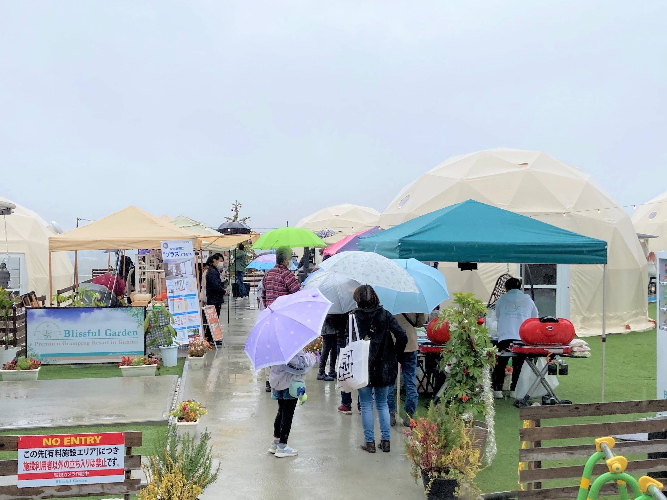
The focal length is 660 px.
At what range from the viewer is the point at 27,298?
13894mm

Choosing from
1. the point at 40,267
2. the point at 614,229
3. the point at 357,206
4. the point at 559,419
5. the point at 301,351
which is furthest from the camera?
the point at 357,206

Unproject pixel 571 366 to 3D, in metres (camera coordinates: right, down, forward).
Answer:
(4.37, 2.15, 12.31)

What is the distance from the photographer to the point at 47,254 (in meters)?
27.2

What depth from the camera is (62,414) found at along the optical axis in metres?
8.31

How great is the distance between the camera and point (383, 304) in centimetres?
800

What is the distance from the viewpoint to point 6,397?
30.8ft

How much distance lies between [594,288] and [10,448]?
15.3 m

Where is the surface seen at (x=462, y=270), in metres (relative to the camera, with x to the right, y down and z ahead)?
(2.11, 0.33, 10.96)

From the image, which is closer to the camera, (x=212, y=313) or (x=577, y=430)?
(x=577, y=430)

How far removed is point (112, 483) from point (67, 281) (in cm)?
2699

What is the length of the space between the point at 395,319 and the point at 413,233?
209 centimetres

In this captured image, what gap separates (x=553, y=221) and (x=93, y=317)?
1088 cm

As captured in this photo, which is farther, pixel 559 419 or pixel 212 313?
pixel 212 313

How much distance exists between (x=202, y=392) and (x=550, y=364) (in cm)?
494

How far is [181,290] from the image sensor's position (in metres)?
12.6

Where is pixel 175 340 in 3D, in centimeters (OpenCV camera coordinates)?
(-295, 170, 1236)

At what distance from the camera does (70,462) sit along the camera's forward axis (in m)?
4.33

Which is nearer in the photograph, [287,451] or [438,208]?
[287,451]

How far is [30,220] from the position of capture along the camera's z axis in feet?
90.1

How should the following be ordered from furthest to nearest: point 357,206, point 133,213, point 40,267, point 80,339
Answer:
point 357,206
point 40,267
point 133,213
point 80,339

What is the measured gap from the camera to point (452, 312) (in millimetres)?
7004

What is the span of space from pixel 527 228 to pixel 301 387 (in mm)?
4384
